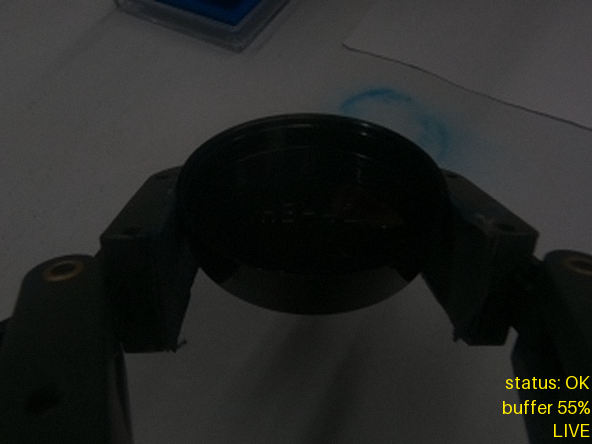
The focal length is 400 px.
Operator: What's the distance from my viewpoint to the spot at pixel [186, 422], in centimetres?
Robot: 11.8cm.
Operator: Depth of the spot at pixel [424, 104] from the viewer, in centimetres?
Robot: 17.2cm.
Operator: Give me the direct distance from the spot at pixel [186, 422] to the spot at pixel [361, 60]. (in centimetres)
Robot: 16.5cm.
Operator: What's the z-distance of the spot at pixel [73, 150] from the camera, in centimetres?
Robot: 17.4cm.
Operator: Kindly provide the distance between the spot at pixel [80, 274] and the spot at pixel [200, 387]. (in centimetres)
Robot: 6.8cm.
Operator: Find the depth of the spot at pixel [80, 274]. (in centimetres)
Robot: 7.0cm.
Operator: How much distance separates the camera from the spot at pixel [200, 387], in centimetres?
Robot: 12.3cm.
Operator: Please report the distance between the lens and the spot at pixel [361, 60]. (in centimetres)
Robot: 18.8cm.
